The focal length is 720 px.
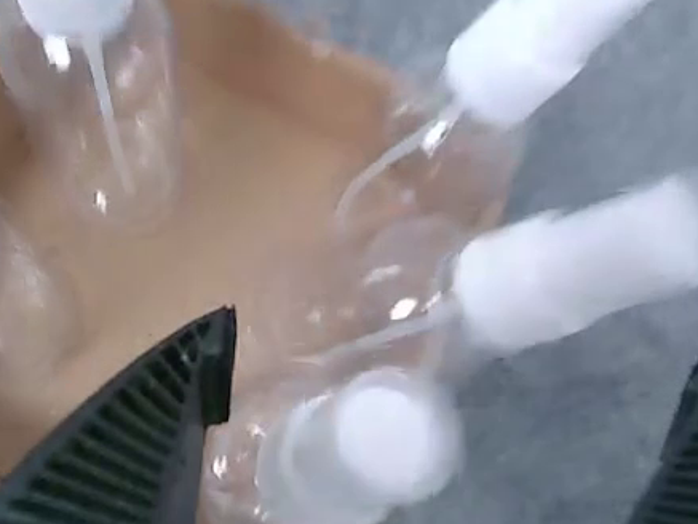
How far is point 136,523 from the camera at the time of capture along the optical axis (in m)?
0.087

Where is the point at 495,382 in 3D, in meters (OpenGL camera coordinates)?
(0.062, -0.051, -0.311)

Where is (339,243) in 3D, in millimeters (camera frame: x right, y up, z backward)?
(-4, 8, -322)

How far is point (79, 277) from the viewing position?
0.297m

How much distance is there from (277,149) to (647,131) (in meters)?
0.190

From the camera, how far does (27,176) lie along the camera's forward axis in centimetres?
30.3

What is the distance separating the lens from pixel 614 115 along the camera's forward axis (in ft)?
1.216

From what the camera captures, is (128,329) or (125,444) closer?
(125,444)

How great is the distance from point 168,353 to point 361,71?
20.4cm

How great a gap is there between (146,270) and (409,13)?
18.4 cm

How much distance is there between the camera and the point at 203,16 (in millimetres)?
302

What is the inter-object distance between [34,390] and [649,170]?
11.88 inches

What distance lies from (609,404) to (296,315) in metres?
0.138

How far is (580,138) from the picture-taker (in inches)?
14.36

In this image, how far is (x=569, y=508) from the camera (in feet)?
1.001

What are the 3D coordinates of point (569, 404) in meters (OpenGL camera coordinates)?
(0.093, -0.060, -0.313)

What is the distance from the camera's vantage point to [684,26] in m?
0.393

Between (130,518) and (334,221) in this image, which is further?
(334,221)

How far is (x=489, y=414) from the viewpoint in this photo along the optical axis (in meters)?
0.307

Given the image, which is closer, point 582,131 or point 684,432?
point 684,432

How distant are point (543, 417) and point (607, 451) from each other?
2.9cm
